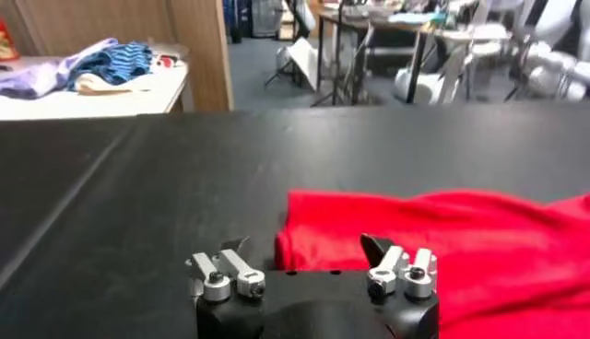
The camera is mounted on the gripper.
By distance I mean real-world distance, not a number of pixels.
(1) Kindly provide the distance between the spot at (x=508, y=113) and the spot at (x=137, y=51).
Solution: around 89.3 cm
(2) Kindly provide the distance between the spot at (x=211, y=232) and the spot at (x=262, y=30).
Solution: around 598.5 cm
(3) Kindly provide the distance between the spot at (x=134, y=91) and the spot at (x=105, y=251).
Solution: around 53.3 cm
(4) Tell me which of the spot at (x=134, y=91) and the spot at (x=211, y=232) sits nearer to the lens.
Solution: the spot at (x=211, y=232)
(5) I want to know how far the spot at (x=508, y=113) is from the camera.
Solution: around 62.5 cm
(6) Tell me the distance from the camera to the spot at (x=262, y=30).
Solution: around 565.2 cm
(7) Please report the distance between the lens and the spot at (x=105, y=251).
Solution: around 30.2 cm
